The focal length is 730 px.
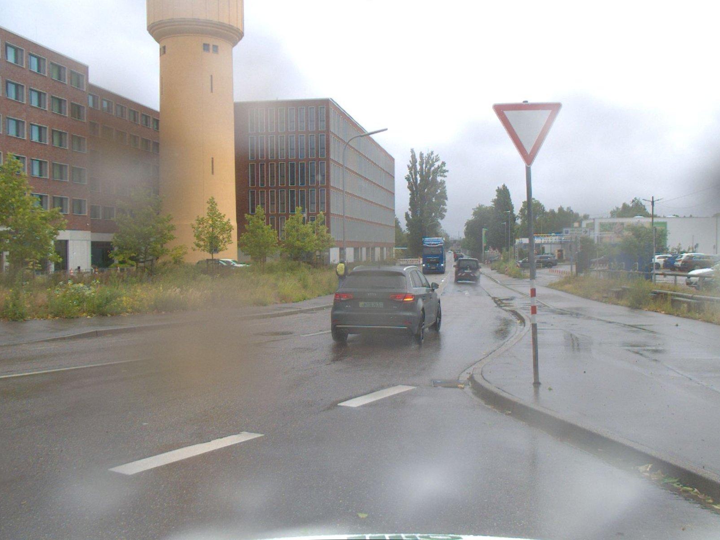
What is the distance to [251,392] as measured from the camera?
8290mm

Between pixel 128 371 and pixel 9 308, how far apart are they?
28.7 ft

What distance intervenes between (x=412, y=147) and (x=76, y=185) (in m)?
70.4

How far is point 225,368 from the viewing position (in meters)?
10.0

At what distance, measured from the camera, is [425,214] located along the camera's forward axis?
29.2 feet

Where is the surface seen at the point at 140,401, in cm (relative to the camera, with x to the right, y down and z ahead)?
(-231, 132, 767)

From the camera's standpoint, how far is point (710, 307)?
1699 cm

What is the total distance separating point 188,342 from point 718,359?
8909 millimetres

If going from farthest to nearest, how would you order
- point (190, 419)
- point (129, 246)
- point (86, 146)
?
1. point (86, 146)
2. point (129, 246)
3. point (190, 419)

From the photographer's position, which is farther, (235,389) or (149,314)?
(149,314)

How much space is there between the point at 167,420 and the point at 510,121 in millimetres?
5052

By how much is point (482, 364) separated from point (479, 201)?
239cm

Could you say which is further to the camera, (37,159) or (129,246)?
(37,159)

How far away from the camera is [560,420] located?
6.73 meters

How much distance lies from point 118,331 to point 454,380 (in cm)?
970

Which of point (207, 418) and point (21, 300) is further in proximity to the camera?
point (21, 300)

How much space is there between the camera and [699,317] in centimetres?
1698

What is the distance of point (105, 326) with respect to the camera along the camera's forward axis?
16.2 m

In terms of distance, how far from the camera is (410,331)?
12.9 meters

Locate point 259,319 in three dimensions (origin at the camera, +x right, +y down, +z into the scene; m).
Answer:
(-2.63, 1.24, 19.05)

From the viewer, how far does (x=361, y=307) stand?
516 inches

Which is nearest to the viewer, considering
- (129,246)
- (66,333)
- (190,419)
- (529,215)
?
(190,419)

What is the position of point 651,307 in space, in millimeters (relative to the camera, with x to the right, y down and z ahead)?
(8620, 1060, 21383)
